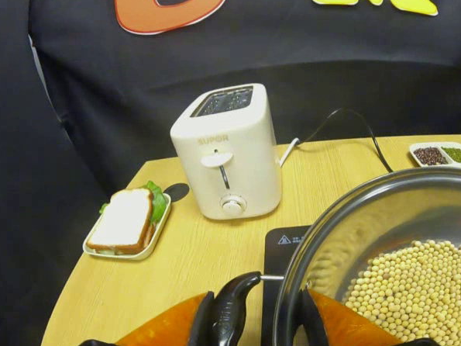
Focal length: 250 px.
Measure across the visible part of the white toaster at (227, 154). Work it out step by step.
Actual size ≈ 11.8 cm
Opposite edges: (182, 163), (275, 145)
Apparent size = √((275 - 182)² + (163 - 145)²) = 95 px
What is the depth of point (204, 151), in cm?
27.9
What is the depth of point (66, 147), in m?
0.520
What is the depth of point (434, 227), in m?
0.202
